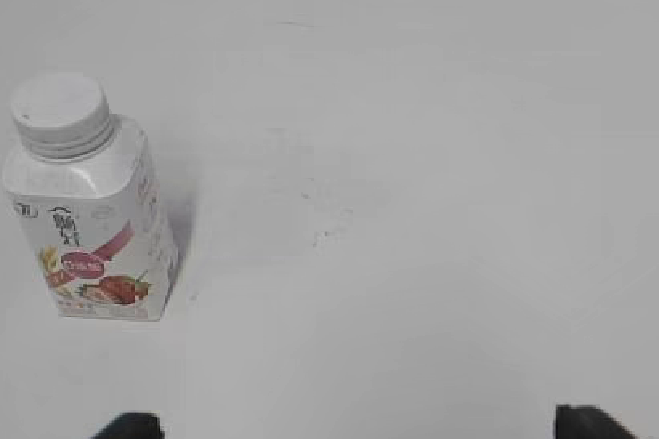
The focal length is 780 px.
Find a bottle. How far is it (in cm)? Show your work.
Position in the image: (95, 237)
Opposite edges: (51, 74), (117, 319)
Size in the image = sqrt((117 - 51)^2 + (319 - 74)^2) = 254 px
True size: about 12.6 cm
Distance = focal length * true size / size in the image = 780 * 12.6 / 254 = 38.7 cm
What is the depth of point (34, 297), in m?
0.43
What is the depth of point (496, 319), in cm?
42.3
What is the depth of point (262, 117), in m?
0.52
